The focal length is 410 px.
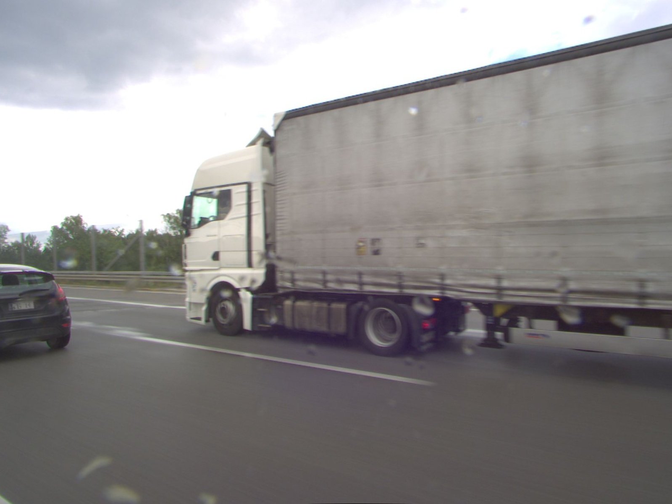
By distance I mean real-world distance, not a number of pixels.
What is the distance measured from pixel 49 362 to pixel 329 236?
15.0 ft

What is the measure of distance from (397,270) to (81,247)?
65.2m

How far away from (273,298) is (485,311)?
3.74 metres

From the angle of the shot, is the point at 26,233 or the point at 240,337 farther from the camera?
the point at 26,233

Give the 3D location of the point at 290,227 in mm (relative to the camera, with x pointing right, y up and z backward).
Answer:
(-827, 419, -7479)

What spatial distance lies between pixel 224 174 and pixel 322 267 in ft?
10.7

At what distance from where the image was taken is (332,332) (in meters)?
6.79

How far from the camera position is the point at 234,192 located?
27.1 ft

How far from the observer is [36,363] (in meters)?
6.18

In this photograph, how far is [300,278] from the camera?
25.3 ft

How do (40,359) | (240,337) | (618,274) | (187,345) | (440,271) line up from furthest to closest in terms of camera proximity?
(240,337)
(187,345)
(40,359)
(440,271)
(618,274)

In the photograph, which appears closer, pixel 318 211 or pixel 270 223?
pixel 318 211

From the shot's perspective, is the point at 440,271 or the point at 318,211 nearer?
the point at 440,271

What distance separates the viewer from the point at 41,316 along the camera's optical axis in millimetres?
5791

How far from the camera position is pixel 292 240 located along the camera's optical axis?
743 centimetres

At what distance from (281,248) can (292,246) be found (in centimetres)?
32

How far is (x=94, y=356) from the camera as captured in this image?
22.0ft

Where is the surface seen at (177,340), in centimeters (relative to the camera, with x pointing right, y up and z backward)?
(-302, -163, -799)

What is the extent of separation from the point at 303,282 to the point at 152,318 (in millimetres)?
5846

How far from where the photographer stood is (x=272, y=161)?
7793 millimetres

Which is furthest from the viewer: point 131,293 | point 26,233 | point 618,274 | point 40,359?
point 26,233

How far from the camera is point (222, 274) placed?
27.8ft

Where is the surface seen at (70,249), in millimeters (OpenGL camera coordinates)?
(-37597, 357, -60443)
